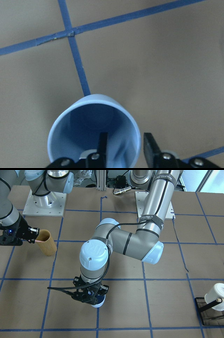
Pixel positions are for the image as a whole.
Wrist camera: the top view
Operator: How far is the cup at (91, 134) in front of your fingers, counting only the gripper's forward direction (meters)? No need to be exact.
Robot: 0.06 m.
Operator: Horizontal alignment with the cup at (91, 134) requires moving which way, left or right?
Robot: Left.
